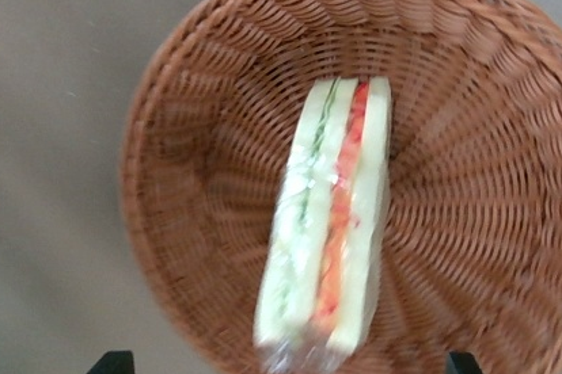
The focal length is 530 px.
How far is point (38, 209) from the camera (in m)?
0.41
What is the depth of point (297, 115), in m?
0.33
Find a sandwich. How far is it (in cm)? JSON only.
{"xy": [326, 222], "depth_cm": 25.4}
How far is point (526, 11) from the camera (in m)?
0.24
